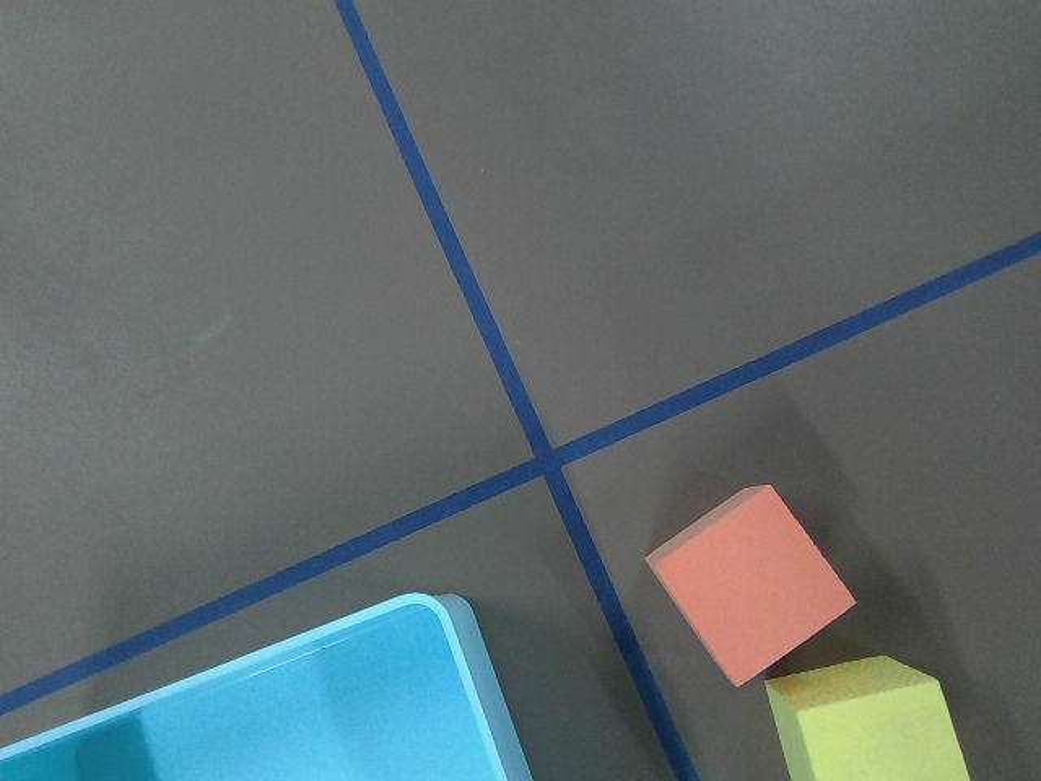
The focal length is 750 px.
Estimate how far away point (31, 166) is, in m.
0.447
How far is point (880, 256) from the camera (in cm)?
40.1
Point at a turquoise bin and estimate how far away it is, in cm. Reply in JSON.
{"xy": [381, 695], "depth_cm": 38.6}
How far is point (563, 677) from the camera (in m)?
0.383
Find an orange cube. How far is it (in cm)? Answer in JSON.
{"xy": [745, 576], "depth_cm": 32.6}
